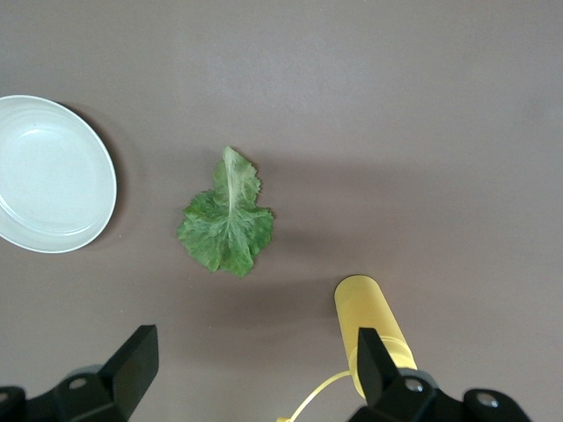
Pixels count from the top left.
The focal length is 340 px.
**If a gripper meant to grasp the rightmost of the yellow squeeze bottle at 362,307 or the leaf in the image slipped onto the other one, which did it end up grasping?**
the leaf

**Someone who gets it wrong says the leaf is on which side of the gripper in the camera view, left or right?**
right

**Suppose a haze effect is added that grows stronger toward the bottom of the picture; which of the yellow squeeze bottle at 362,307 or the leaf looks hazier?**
the yellow squeeze bottle

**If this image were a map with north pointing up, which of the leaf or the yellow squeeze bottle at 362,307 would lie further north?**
the leaf

